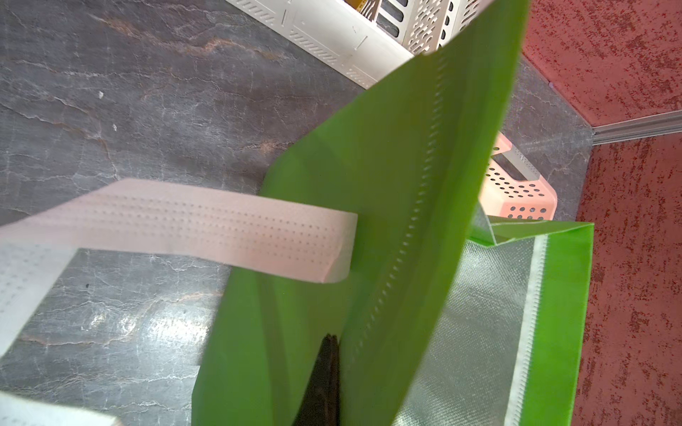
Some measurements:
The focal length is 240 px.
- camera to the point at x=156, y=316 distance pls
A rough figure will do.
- ~10in
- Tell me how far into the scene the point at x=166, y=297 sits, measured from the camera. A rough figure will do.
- ~10in
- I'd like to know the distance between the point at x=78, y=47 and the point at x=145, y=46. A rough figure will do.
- ~2in
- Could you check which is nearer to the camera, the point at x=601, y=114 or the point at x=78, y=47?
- The point at x=78, y=47
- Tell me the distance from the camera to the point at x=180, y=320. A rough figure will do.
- ~10in
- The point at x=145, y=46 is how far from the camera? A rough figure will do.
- ~9in
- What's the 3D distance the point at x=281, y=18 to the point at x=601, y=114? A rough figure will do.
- ~30in
